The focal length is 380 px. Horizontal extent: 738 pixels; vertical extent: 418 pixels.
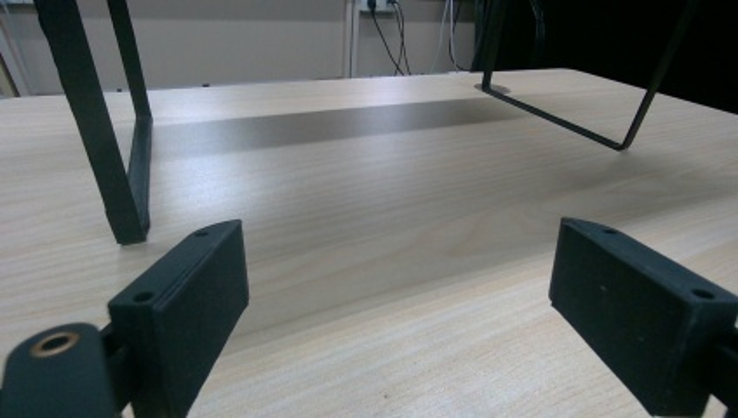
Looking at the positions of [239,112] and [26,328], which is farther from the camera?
[239,112]

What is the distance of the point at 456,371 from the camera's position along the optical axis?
112 millimetres

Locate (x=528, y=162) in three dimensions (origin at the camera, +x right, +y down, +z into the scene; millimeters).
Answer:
(107, -30, 250)

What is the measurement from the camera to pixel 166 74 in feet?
4.078

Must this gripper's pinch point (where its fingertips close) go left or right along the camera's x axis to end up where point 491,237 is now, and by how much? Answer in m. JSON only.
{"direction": "right", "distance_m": 0.047}

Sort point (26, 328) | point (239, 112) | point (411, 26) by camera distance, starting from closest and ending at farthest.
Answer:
point (26, 328) → point (239, 112) → point (411, 26)

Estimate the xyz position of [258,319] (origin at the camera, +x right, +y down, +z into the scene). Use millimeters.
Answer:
(-35, 36, 123)

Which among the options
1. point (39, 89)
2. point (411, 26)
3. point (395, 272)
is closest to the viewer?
point (395, 272)

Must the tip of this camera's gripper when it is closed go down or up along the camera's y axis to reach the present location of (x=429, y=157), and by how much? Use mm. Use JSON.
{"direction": "up", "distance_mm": 40}

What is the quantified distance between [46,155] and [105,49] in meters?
1.209

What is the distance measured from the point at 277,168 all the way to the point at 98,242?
0.094m

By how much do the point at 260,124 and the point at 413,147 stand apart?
111mm

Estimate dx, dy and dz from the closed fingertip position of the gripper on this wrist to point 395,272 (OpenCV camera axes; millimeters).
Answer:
(1, 18, 36)

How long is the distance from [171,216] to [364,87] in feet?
0.840

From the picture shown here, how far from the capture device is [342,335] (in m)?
0.120

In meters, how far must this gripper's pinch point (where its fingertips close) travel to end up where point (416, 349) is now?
0.038

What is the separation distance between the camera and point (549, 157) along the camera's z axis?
26.0 cm

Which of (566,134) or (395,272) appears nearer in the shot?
(395,272)

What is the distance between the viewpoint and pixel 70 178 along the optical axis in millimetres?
192

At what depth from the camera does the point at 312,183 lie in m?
0.203

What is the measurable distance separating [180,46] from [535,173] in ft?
4.315

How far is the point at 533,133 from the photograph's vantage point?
0.983 feet

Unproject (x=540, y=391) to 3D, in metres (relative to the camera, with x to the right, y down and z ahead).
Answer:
(0.050, 0.053, 0.108)

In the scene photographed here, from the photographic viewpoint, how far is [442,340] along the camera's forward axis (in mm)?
122

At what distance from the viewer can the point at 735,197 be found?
0.230 metres

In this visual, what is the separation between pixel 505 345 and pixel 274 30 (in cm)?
142.5

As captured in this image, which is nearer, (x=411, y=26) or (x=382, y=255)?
(x=382, y=255)
